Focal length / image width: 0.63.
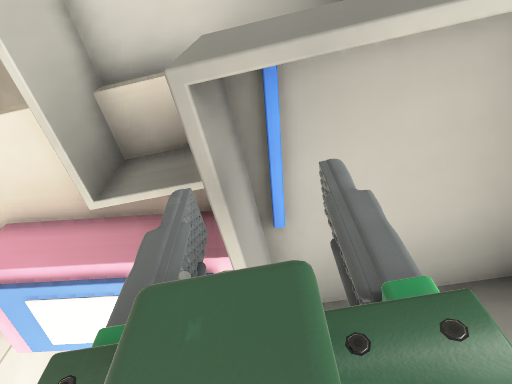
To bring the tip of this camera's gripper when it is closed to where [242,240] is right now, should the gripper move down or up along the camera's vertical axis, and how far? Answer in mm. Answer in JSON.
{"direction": "down", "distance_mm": 30}

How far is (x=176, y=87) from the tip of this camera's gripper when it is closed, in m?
0.07

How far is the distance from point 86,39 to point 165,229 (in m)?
0.36

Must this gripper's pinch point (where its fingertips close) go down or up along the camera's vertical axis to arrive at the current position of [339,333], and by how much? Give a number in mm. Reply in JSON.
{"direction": "down", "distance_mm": 25}

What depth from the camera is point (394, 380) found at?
0.06 meters

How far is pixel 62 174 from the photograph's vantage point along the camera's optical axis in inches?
17.65

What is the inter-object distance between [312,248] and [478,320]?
1.032 feet

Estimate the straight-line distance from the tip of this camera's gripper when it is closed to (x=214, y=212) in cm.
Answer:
5.1

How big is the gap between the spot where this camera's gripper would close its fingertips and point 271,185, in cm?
15.6

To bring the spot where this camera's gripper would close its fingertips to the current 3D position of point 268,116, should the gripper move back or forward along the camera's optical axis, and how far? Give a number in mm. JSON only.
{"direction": "forward", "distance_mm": 119}

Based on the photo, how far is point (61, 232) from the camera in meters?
0.46

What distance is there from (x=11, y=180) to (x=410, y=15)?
1.678 ft

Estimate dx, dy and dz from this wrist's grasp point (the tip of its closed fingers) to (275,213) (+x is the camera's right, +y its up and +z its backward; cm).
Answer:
(1.8, -1.8, -17.2)

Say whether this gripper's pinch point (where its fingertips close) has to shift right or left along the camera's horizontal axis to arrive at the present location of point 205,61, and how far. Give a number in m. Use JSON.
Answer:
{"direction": "left", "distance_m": 0.025}

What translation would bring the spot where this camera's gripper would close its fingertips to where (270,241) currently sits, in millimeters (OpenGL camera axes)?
(14, -52, -210)

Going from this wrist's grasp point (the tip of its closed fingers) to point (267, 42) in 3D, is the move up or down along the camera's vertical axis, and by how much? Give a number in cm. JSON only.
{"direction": "up", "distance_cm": 7.4}

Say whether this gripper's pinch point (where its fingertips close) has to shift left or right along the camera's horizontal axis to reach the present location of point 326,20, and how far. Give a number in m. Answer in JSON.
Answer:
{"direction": "right", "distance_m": 0.036}

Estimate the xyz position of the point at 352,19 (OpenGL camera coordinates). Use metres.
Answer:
(0.046, 0.083, -0.159)

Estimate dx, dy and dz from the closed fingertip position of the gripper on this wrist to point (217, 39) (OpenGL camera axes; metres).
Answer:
(-0.027, 0.102, -0.055)

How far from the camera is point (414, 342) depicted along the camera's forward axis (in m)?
0.06
